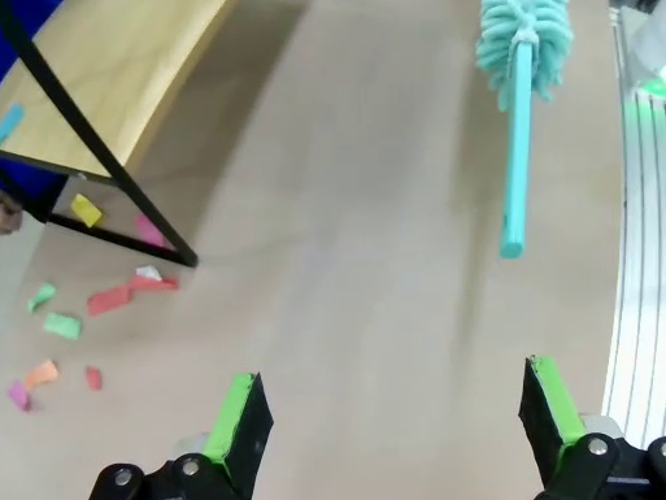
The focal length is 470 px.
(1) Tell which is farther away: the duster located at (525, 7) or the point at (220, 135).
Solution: The point at (220, 135).
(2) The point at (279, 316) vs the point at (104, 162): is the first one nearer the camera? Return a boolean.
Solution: False
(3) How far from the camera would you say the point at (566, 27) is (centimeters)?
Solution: Roughly 25.4cm.
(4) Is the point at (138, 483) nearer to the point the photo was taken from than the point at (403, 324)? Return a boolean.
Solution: True
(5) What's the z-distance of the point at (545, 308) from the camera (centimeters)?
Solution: Roughly 39.6cm.
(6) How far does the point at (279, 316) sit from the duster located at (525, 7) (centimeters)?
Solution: Roughly 31.4cm.
